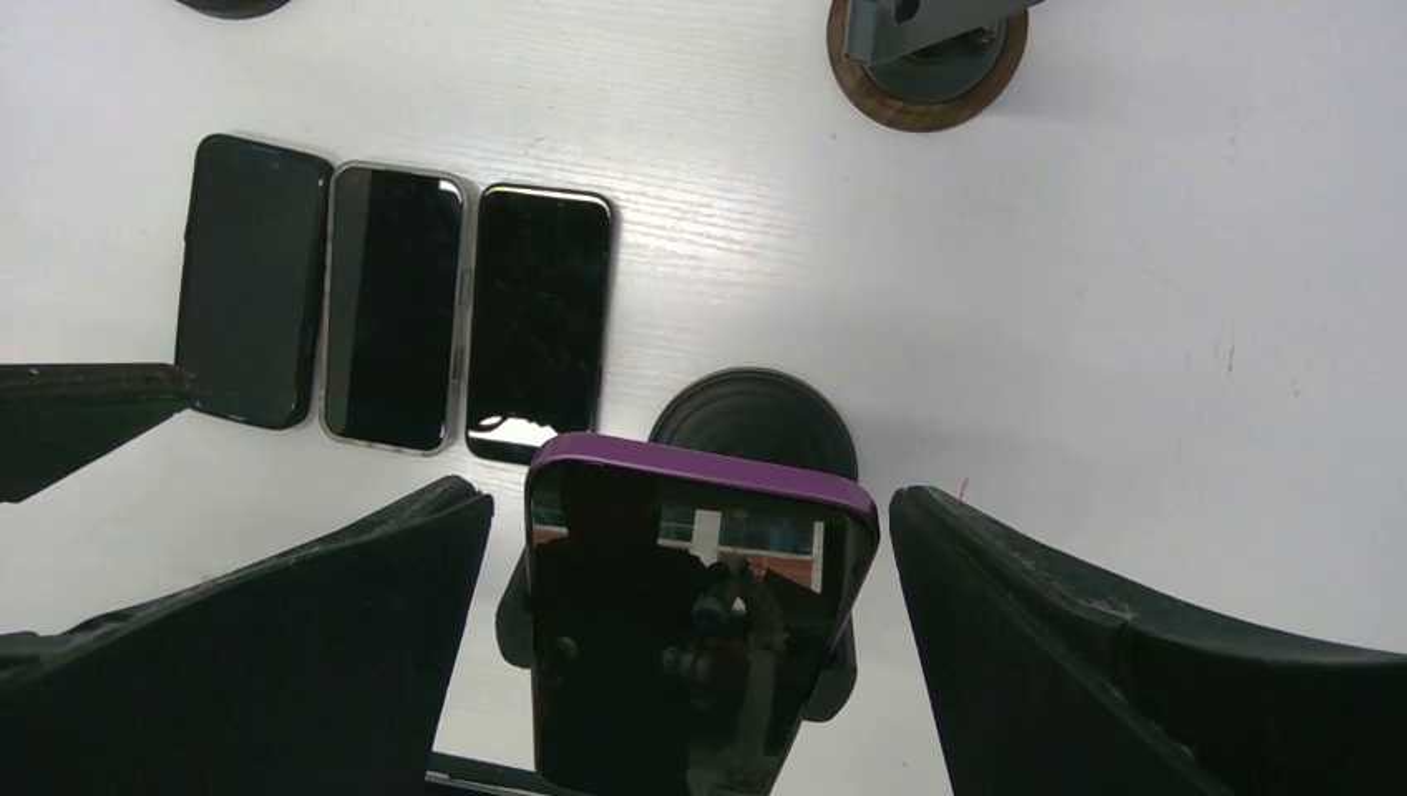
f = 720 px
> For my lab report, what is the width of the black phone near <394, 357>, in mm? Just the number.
71
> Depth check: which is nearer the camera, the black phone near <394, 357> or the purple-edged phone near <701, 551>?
purple-edged phone
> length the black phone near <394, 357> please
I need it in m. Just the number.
0.15
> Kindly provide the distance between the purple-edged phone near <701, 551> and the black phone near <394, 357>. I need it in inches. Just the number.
11
